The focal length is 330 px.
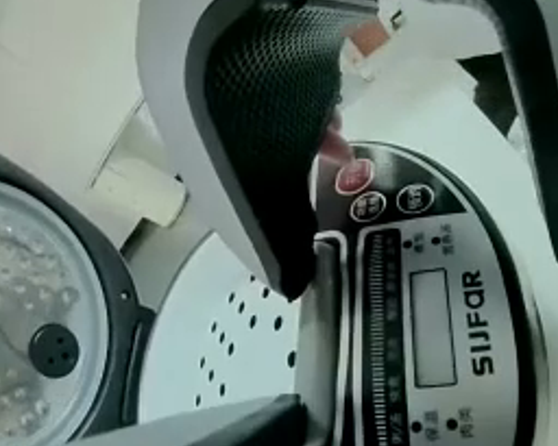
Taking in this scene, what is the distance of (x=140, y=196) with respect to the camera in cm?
284.7

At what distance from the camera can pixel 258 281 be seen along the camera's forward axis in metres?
0.302

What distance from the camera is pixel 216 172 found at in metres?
0.120

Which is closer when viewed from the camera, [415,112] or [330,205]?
[330,205]

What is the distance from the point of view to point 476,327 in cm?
8.6

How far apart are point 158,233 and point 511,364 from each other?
11.256 feet

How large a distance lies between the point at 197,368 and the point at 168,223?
2.857m

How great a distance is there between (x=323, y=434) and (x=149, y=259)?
330.1 cm

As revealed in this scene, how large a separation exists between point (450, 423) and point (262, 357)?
0.624 ft

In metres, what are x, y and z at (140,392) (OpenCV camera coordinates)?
(-0.134, 0.147, 0.298)

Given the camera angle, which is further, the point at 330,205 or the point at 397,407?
the point at 330,205

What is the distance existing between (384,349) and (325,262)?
0.142 ft

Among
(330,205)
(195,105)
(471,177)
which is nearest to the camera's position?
(195,105)

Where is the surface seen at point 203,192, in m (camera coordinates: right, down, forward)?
(-0.027, -0.011, 0.128)

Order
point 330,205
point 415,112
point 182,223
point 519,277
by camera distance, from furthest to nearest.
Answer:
point 182,223 > point 415,112 > point 330,205 > point 519,277

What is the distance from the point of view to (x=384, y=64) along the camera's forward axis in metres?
2.148

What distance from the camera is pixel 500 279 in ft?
0.291

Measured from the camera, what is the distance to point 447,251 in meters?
0.104

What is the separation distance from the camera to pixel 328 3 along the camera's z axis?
12.2cm

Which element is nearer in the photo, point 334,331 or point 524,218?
point 334,331

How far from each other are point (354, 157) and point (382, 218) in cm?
4.5

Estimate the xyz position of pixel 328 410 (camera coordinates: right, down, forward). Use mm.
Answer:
(12, 61, 101)

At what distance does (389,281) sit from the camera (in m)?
0.110
